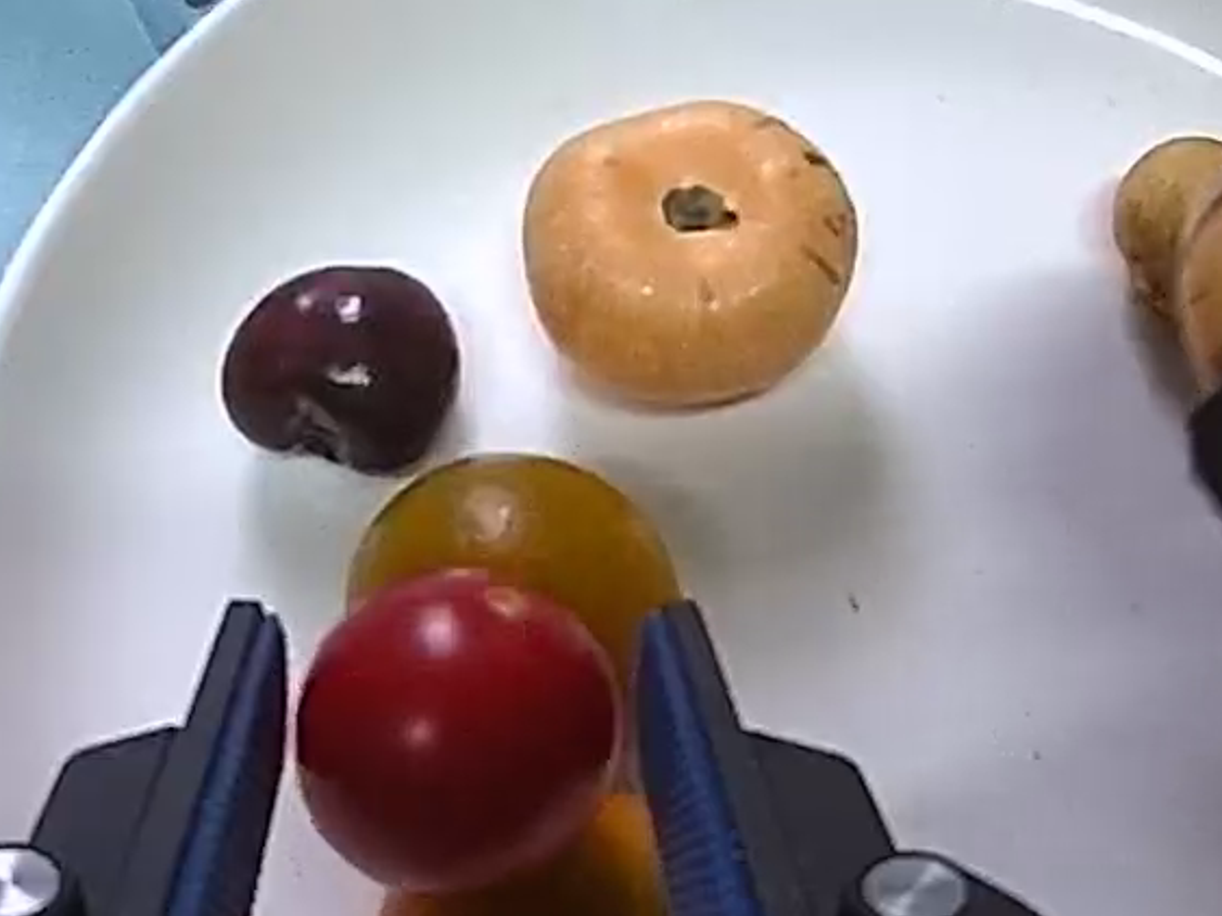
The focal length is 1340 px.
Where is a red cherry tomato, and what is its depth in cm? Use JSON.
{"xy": [459, 717], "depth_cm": 10.4}
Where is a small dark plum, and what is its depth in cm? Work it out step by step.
Position in the image: (339, 363)
Endpoints: (233, 337), (455, 388)
Size in pixels = √((455 - 233)² + (388 - 337)²) = 228 px
Actual size ≈ 3.1 cm
Distance from the camera = focal length × actual size / size in pixels = 1340 × 3.1 / 228 = 18.2 cm
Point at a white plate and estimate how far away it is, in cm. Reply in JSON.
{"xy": [953, 561], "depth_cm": 17.6}
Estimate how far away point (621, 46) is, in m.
0.215
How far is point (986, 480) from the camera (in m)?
0.181
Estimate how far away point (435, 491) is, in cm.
15.5
